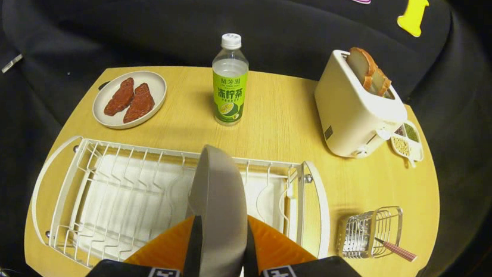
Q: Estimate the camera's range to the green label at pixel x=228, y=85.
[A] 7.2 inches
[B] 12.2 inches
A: B
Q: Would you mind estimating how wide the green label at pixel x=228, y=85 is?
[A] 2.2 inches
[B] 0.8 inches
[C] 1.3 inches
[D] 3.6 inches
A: A
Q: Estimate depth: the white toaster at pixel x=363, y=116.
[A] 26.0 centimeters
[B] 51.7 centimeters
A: A
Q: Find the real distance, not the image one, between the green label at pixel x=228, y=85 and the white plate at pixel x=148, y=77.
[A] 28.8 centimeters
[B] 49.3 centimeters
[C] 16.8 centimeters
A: A
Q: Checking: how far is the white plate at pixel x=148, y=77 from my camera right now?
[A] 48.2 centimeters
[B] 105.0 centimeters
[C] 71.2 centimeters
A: A
